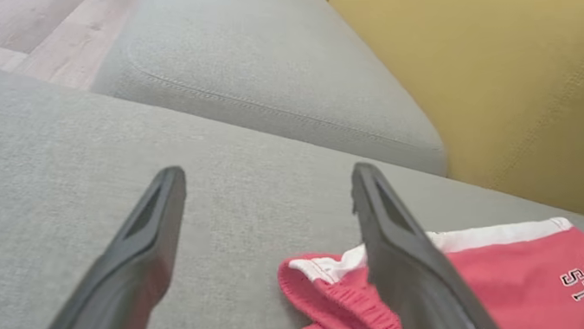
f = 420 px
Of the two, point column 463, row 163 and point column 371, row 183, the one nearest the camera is point column 371, row 183.
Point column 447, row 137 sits 78.7 cm from the camera.
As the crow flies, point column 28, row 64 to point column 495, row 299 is 119.4 cm.
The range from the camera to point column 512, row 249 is 35.4 cm.
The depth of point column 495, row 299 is 29.8 cm.
